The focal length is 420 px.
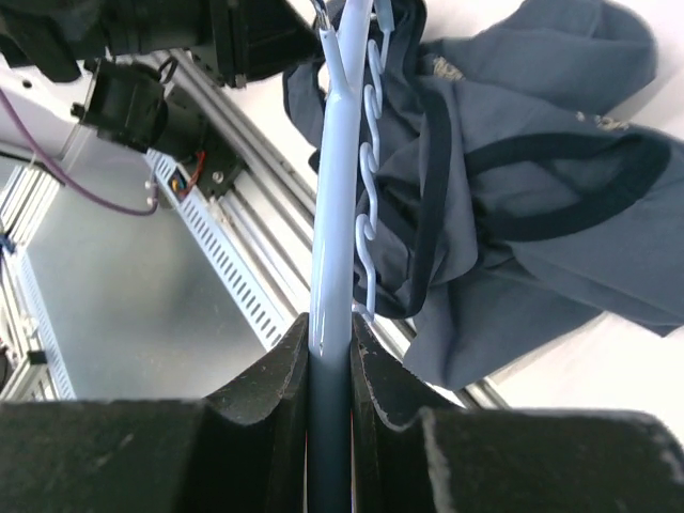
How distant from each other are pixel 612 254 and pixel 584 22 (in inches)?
5.74

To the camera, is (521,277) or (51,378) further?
(51,378)

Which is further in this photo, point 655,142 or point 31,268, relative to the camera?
point 31,268

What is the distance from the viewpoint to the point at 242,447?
4.5 centimetres

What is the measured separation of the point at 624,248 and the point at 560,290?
0.169ft

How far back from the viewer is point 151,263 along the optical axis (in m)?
0.576

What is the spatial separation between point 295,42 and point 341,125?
21.4cm

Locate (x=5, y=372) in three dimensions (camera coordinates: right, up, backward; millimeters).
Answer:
(-655, -219, -807)

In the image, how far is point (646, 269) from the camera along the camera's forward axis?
0.750 feet

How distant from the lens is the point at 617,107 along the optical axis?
0.975 ft

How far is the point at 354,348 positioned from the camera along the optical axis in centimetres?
10.6

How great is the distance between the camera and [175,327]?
1.740 feet

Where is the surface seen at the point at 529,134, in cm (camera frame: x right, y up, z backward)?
(12.1, 8.1, -26.7)

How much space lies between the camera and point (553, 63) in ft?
0.862

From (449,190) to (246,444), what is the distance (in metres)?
0.259

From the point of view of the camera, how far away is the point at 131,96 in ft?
1.404

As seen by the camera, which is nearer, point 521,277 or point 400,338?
point 521,277
